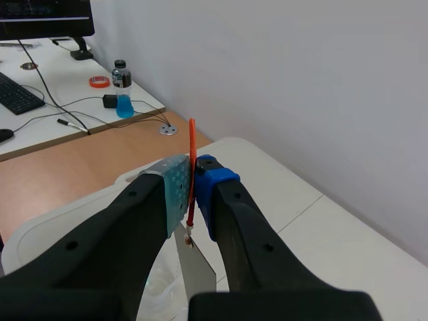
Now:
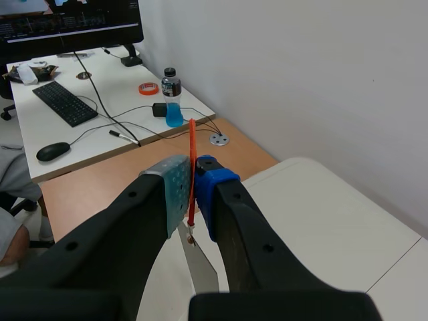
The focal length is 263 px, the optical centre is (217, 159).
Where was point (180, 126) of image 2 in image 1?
[130, 117]
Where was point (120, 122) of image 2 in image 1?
[69, 112]
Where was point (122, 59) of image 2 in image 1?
[71, 52]
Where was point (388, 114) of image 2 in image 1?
[303, 102]
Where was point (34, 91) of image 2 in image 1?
out of view
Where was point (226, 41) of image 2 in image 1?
[174, 38]
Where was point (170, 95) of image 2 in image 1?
[121, 86]
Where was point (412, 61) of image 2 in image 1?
[317, 58]
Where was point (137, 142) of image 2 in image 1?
[86, 130]
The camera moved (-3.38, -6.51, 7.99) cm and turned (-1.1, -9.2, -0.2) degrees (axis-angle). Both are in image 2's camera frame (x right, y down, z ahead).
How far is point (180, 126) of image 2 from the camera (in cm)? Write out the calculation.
Match in image 1: (130, 117)
Lens distortion: small
With the camera's turn undone = (130, 117) rotated by (1.1, 9.2, 0.2) degrees = (175, 113)
Disparity in y = 113 - 126 = -13 px
Pixels from centre = 113 - 159 = -46 px
Depth = (focal length × move down - pixels from centre × move ahead) / disparity = (263 × (-6.51) - (-46) × 7.99) / (-13) = (-1712.13 - (-367.54)) / (-13) = -1344.59 / (-13) = 103.4 cm
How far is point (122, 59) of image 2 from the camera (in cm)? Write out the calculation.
Match in image 1: (71, 52)
Lens distortion: small
With the camera's turn undone = (71, 52) rotated by (1.1, 9.2, 0.2) degrees = (122, 53)
Disparity in y = 53 - 59 = -6 px, too small to triangulate
Estimated depth ≈ 145.6 cm
